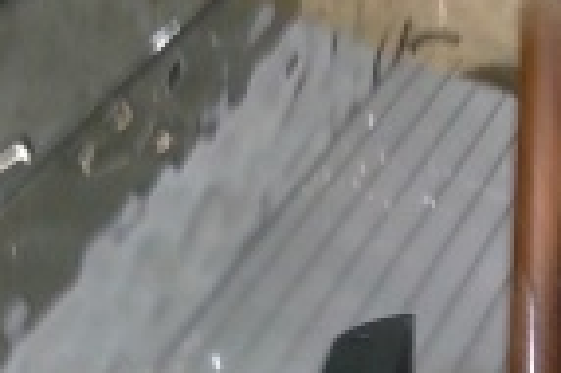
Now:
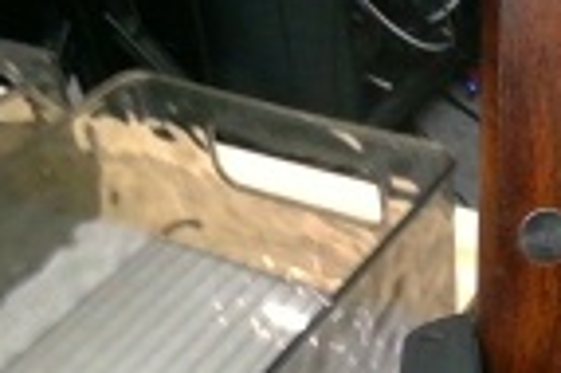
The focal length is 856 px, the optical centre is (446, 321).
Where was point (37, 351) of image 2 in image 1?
out of view
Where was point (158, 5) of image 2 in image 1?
out of view
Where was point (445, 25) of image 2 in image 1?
out of view
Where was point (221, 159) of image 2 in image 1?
out of view
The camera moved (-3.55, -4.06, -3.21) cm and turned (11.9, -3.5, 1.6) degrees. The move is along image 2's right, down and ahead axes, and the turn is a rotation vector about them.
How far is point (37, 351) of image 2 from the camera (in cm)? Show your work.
In image 1: out of view, so can't triangulate
Depth ≈ 34.2 cm
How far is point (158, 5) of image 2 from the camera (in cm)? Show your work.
In image 1: out of view, so can't triangulate
Depth ≈ 143.2 cm
